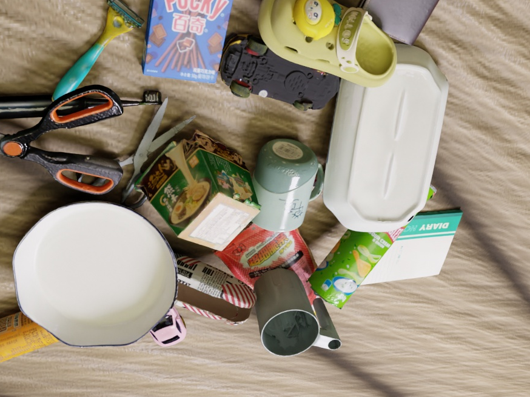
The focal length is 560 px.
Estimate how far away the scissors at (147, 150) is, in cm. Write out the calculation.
Edge pixels: (193, 115), (121, 202)
Physical span across the view ≈ 14.1 cm
Span in the image = √((193 - 121)² + (202 - 115)²) = 113 px
Distance = focal length × physical span / span in the image = 560 × 14.1 / 113 = 69.9 cm
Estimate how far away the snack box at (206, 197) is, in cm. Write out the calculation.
Edge pixels: (164, 150), (243, 229)
Physical span across the view ≈ 14.1 cm
Span in the image = √((243 - 164)² + (229 - 150)²) = 112 px
Distance = focal length × physical span / span in the image = 560 × 14.1 / 112 = 70.5 cm
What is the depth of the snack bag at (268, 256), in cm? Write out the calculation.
Edge pixels: (216, 251), (311, 275)
Physical span across the view ≈ 15.3 cm
Span in the image = √((311 - 216)² + (275 - 251)²) = 98 px
Distance = focal length × physical span / span in the image = 560 × 15.3 / 98 = 87.4 cm
